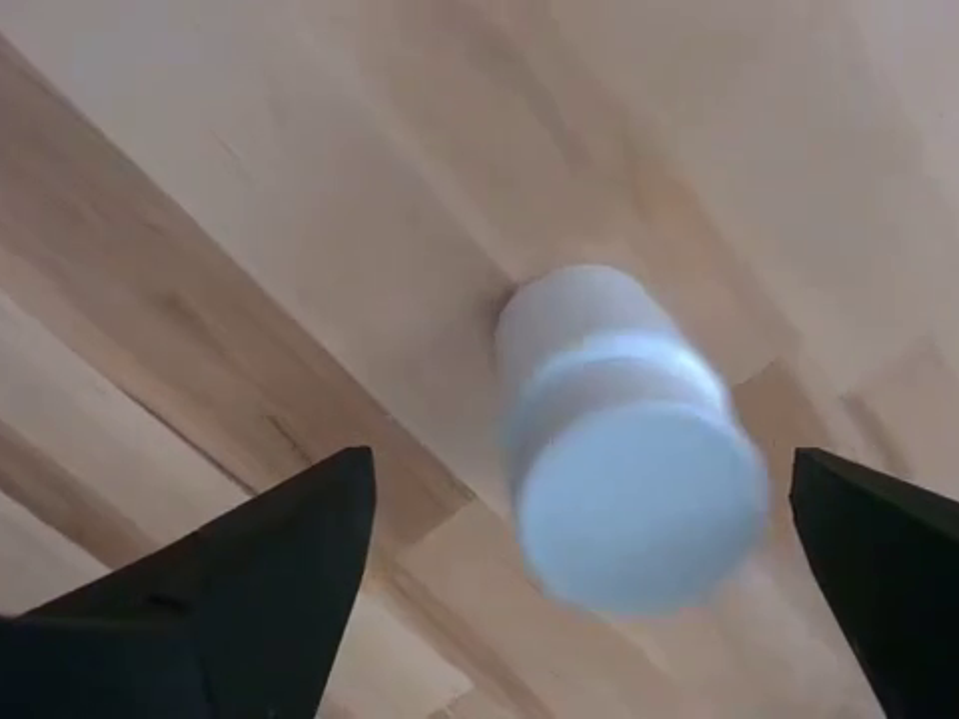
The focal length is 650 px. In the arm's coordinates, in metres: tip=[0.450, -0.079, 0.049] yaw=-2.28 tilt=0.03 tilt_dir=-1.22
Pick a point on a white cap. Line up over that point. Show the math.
White cap: at (632, 458)
Spot straight below the gripper: (591, 472)
Offset right in the picture: about 0.004 m
Offset up in the picture: about 0.012 m
Picture right, in the arm's axes = (cos(yaw), sin(yaw)) = (cos(-2.28), sin(-2.28)) = (-0.651, -0.759)
Picture up, in the arm's axes = (-sin(yaw), cos(yaw)) = (0.759, -0.651)
Move = offset right * picture right + offset up * picture up = 0.004 * (-0.651, -0.759) + 0.012 * (0.759, -0.651) = (0.007, -0.011) m
Goal = tip + move = (0.450, -0.079) + (0.007, -0.011) = (0.457, -0.090) m
Distance to move = sqrt(0.007^2 + (-0.011)^2) = 0.013 m
Lined up before the move (within 0.02 m)? 0.013 < 0.02, so yes
